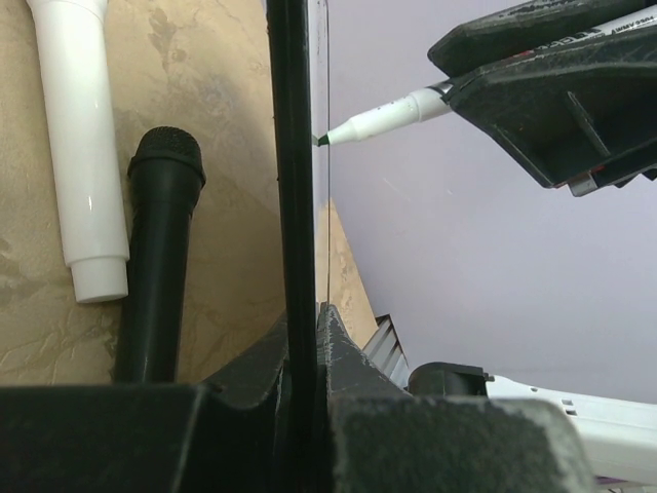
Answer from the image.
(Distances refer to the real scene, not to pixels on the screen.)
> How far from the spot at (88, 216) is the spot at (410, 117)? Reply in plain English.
They're about 17.9 cm apart.
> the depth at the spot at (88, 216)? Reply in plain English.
I'd say 21.1 cm.
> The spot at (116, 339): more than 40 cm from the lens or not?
no
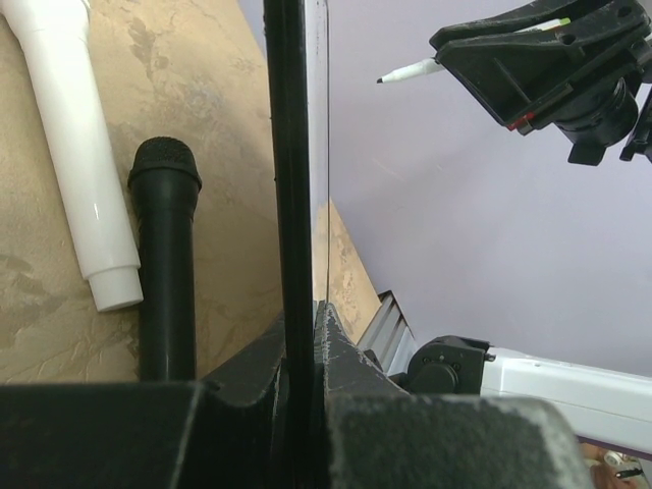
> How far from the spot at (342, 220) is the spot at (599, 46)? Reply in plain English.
They're about 48.0 cm apart.
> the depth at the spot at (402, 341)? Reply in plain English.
I'd say 66.0 cm.
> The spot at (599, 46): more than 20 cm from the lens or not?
yes
